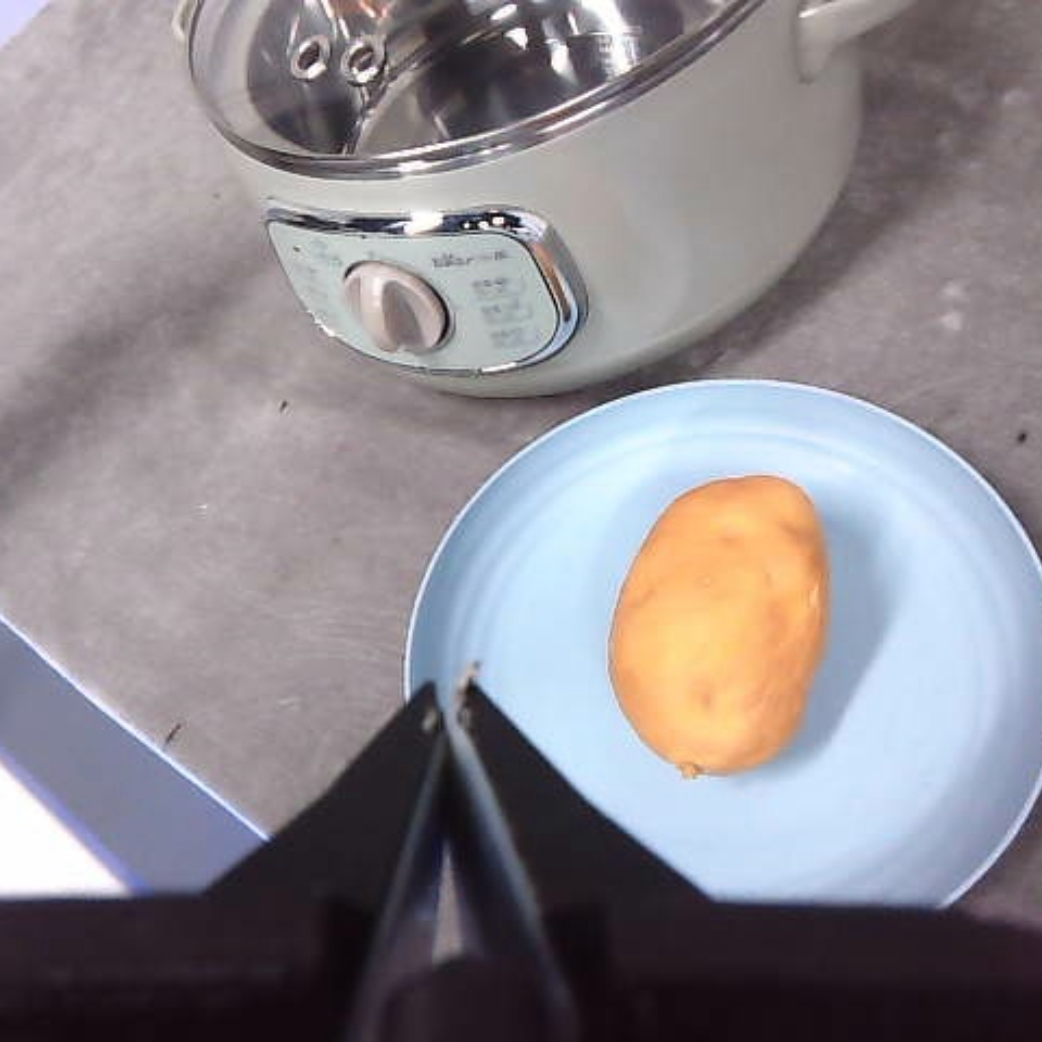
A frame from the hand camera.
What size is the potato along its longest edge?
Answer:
90 mm
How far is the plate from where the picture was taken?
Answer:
294 mm
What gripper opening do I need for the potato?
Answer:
62 mm
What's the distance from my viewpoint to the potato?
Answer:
276 mm
